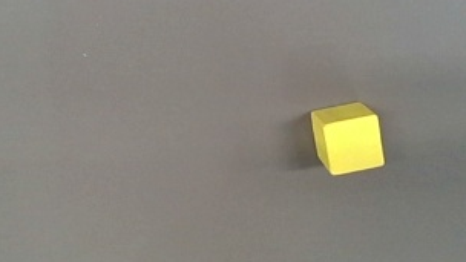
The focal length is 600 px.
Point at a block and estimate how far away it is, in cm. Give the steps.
Position in the image: (348, 140)
Endpoints: (340, 106), (356, 170)
Size in pixels = √((356 - 340)² + (170 - 106)²) = 66 px
Actual size ≈ 6.0 cm
Depth = focal length × actual size / size in pixels = 600 × 6.0 / 66 = 54.5 cm
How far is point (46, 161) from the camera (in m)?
0.583
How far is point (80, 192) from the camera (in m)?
0.589
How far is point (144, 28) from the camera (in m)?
0.555
